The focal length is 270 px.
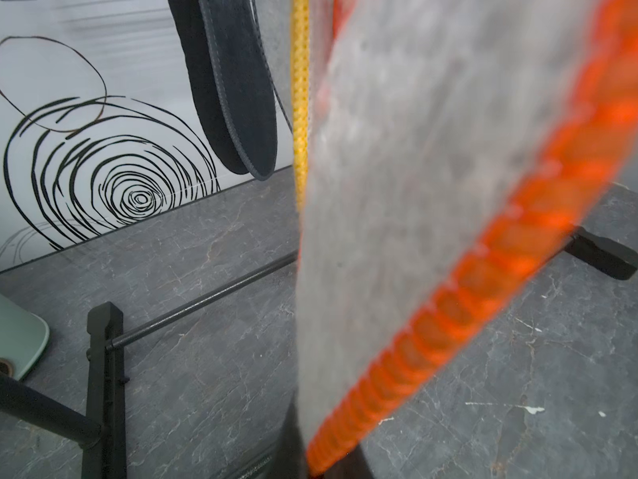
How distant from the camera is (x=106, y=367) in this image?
286mm

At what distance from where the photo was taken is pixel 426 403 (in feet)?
0.839

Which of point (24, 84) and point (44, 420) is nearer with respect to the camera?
point (44, 420)

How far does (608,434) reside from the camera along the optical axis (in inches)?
9.04

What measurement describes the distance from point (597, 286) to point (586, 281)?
0.011 meters

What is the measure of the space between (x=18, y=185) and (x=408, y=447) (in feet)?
2.081

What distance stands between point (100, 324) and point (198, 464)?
7.83 inches

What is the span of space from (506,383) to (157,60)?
0.620 meters

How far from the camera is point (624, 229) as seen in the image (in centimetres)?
38.4

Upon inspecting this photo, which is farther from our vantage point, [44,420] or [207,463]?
[207,463]

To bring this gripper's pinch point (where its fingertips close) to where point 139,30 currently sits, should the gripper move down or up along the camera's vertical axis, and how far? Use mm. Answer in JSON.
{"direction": "up", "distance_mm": 345}

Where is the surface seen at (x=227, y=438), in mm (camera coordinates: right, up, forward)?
(-87, -176, 249)

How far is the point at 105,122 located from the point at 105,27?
12.6 cm

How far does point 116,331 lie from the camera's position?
32.0cm

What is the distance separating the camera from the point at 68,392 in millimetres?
289

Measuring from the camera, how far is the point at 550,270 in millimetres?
349

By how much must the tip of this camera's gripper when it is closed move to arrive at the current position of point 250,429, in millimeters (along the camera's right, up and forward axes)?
(-64, -118, 158)

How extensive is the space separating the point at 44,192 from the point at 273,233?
38.4cm

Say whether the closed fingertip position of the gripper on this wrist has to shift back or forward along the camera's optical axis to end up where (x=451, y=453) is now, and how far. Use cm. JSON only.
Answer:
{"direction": "forward", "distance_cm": 13.4}

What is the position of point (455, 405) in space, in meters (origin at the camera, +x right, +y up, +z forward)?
(0.130, -0.147, 0.253)

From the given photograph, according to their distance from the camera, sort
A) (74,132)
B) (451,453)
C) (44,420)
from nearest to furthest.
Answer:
(44,420), (451,453), (74,132)

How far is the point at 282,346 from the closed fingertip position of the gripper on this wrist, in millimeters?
225

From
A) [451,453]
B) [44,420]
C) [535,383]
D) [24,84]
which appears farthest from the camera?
[24,84]

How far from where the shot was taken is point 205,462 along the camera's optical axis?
0.780 ft

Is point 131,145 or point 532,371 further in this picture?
point 131,145

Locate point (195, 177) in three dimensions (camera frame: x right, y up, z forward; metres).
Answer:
(-0.252, 0.119, 0.545)

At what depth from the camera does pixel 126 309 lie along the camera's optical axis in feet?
1.175
